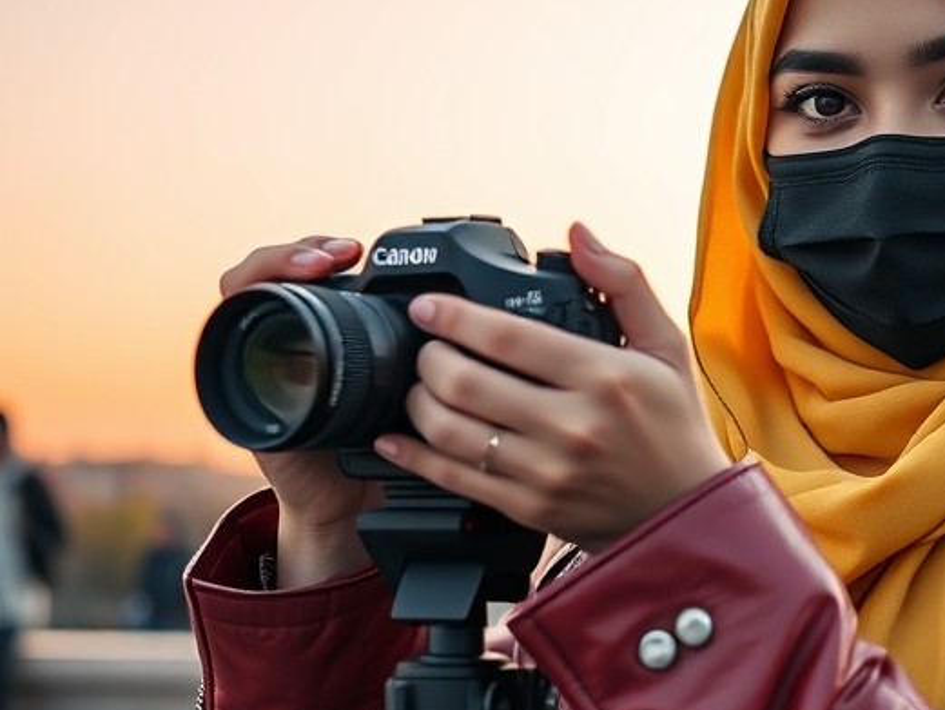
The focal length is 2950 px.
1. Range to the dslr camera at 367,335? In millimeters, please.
1114 millimeters
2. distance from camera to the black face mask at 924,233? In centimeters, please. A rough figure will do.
137 centimeters
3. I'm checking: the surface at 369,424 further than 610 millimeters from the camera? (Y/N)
Y
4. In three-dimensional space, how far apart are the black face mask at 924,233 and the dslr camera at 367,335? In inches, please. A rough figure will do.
14 inches
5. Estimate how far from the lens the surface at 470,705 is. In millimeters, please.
1135 millimeters
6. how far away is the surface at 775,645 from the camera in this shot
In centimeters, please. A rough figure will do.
108 centimeters
